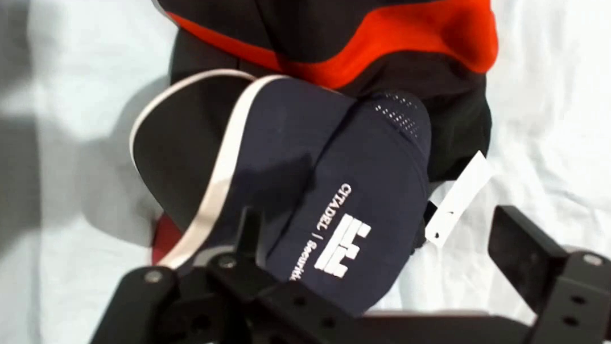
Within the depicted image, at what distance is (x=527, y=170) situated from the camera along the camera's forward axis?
1.662ft

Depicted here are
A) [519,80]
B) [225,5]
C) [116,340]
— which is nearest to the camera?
[116,340]

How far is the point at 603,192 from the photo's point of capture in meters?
0.580

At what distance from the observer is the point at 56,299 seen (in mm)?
328

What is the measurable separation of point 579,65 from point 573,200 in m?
0.184

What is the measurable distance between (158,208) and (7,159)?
10.8 centimetres

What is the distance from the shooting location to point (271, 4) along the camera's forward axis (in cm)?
23.0

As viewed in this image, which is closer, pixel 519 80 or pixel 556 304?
pixel 556 304

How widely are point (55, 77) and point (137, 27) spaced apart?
0.210ft

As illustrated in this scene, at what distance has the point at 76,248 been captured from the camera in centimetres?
32.3

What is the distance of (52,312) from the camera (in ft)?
1.083

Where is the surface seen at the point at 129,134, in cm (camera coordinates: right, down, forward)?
(-13.2, -2.8, 31.3)

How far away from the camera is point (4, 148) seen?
0.282m

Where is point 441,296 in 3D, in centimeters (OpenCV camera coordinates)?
(17.0, 15.6, 52.2)

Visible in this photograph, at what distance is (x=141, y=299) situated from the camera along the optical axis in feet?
0.318

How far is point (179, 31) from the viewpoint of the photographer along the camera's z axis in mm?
301

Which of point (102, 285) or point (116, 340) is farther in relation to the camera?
point (102, 285)

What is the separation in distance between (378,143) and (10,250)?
276 mm

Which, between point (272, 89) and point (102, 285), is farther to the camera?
point (102, 285)

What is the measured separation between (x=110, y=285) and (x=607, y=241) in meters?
0.677

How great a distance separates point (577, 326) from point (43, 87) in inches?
12.44

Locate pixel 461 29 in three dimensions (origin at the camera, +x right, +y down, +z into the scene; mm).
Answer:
(93, -84, 251)

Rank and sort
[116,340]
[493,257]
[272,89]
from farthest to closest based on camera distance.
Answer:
[272,89] > [493,257] > [116,340]
